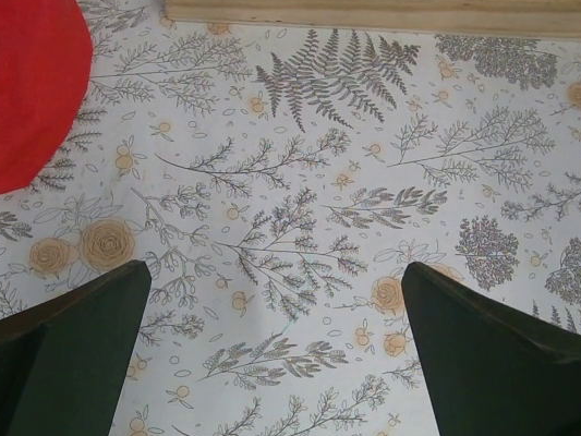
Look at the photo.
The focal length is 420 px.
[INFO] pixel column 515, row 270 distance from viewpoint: 14 in.
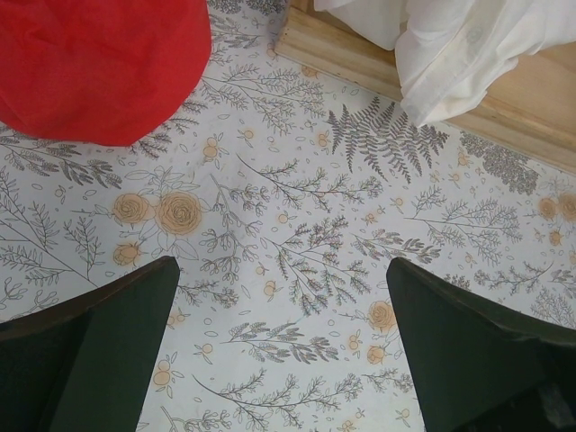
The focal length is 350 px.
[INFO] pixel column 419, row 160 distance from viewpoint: 16 in.
